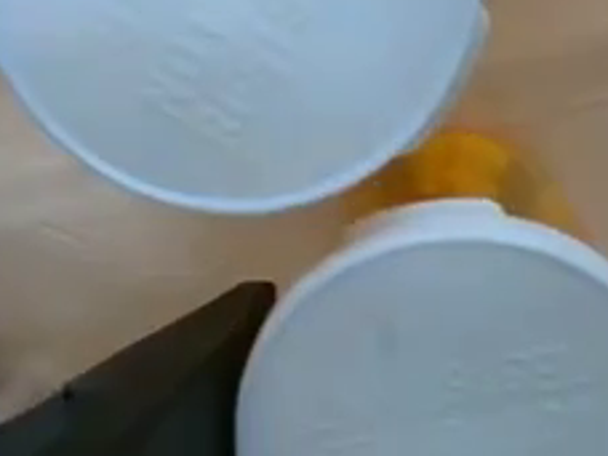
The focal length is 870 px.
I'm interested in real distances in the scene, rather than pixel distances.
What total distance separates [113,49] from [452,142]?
74mm

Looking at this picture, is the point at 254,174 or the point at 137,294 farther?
the point at 137,294

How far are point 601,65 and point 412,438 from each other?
0.275 ft

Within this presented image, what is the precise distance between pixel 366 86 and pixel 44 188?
10.1 cm

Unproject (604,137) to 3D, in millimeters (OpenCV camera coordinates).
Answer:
(53, -16, 146)

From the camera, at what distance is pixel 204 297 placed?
16.8cm

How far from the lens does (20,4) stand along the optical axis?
0.083 meters

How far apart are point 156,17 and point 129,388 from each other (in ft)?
0.109

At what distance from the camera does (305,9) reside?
0.080 metres

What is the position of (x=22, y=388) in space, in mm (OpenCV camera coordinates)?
(-53, 31, 179)

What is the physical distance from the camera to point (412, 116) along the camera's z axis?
3.22 inches

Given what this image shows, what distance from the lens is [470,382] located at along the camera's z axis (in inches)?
3.41

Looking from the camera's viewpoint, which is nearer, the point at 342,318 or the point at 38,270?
the point at 342,318

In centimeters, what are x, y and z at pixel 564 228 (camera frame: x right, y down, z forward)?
(4.7, 0.0, 15.1)

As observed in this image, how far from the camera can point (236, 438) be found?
0.091m

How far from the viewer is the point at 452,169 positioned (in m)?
0.138

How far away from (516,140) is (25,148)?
8.8 cm

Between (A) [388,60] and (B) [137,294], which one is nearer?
(A) [388,60]

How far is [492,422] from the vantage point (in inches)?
3.44

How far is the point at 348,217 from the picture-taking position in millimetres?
157
